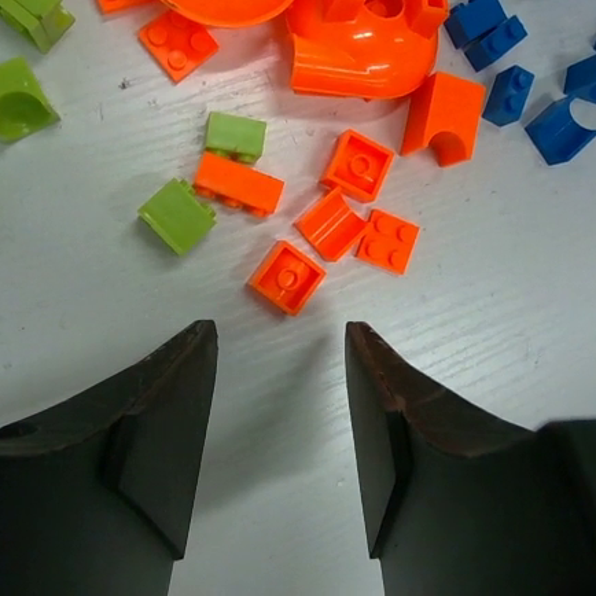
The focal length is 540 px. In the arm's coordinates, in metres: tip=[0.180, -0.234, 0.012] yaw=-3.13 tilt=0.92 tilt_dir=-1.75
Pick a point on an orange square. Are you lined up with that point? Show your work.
Orange square: at (287, 276)
Spot straight below the gripper: (279, 328)
Gap right in the picture ≈ 0.001 m
Gap up in the picture ≈ 0.016 m
Picture right, in the arm's axes = (cos(yaw), sin(yaw)) = (cos(-3.13), sin(-3.13)) = (-1.000, -0.012)
Picture up, in the arm's axes = (-sin(yaw), cos(yaw)) = (0.012, -1.000)
Move = gap right · picture right + gap up · picture up = 0.001 · (-1.000, -0.012) + 0.016 · (0.012, -1.000) = (-0.001, -0.016) m
Target = tip + move = (0.180, -0.234) + (-0.001, -0.016) = (0.179, -0.250) m
Distance to move = √((-0.001)² + (-0.016)²) = 0.016 m
Lined up (within 0.02 m)? 0.016 < 0.02, so yes
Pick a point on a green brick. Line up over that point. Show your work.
Green brick: at (181, 219)
Spot straight below the gripper: (279, 328)
Gap right in the picture ≈ -0.028 m
Gap up in the picture ≈ 0.030 m
Picture right, in the arm's axes = (cos(yaw), sin(yaw)) = (cos(-3.13), sin(-3.13)) = (-1.000, -0.012)
Picture up, in the arm's axes = (-sin(yaw), cos(yaw)) = (0.012, -1.000)
Move = gap right · picture right + gap up · picture up = -0.028 · (-1.000, -0.012) + 0.030 · (0.012, -1.000) = (0.028, -0.030) m
Target = tip + move = (0.180, -0.234) + (0.028, -0.030) = (0.208, -0.264) m
Distance to move = √(0.028² + (-0.030)²) = 0.041 m
Lined up already (within 0.02 m)? 0.041 ≥ 0.02, so no
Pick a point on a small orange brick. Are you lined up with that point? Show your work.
Small orange brick: at (177, 43)
Spot straight below the gripper: (279, 328)
Gap right in the picture ≈ -0.029 m
Gap up in the picture ≈ 0.080 m
Picture right, in the arm's axes = (cos(yaw), sin(yaw)) = (cos(-3.13), sin(-3.13)) = (-1.000, -0.012)
Picture up, in the arm's axes = (-sin(yaw), cos(yaw)) = (0.012, -1.000)
Move = gap right · picture right + gap up · picture up = -0.029 · (-1.000, -0.012) + 0.080 · (0.012, -1.000) = (0.030, -0.080) m
Target = tip + move = (0.180, -0.234) + (0.030, -0.080) = (0.210, -0.314) m
Distance to move = √(0.030² + (-0.080)²) = 0.085 m
Lined up (within 0.02 m)? 0.085 ≥ 0.02, so no
